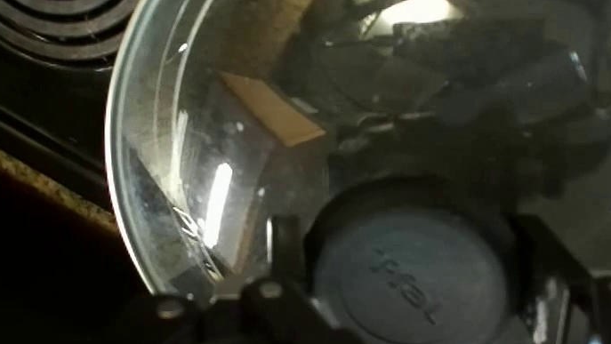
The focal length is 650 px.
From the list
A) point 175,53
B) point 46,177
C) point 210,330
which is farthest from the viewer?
point 46,177

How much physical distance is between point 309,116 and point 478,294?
0.07 m

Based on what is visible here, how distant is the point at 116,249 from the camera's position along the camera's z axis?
0.43m

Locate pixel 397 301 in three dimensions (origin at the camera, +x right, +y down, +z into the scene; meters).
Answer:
(0.022, 0.031, 0.154)

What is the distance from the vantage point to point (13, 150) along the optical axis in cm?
38.7

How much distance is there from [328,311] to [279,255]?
24 millimetres

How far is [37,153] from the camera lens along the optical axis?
38.4cm

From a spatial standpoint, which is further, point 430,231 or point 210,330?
point 430,231

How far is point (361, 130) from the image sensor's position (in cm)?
19.3

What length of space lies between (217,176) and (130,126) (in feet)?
0.10

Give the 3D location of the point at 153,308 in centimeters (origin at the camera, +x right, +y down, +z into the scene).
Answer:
(-2.7, 2.4, 11.4)

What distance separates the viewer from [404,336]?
154 mm

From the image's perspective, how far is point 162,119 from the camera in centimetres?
19.8

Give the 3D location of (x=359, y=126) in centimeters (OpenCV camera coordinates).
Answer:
(1.6, -1.3, 19.3)

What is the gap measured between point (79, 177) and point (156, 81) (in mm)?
213

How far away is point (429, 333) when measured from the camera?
15.3cm

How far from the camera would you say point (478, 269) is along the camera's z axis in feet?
0.50

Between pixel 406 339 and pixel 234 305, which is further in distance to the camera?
pixel 406 339

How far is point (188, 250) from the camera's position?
0.20m

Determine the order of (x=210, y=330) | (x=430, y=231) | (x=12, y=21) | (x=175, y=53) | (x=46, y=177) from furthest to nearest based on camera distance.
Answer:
(x=46, y=177) > (x=12, y=21) > (x=175, y=53) > (x=430, y=231) > (x=210, y=330)

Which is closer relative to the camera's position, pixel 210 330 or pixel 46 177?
pixel 210 330

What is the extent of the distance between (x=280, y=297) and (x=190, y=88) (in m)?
0.09

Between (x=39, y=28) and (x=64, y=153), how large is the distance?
2.93 inches
